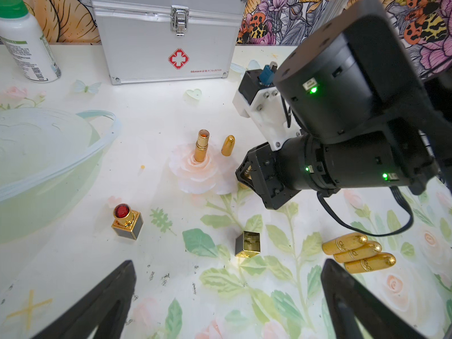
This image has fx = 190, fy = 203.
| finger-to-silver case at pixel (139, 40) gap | 15 inches. |
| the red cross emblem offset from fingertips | 4 inches left; 4 inches up; 14 inches forward. |
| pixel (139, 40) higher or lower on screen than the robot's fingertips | Higher. |
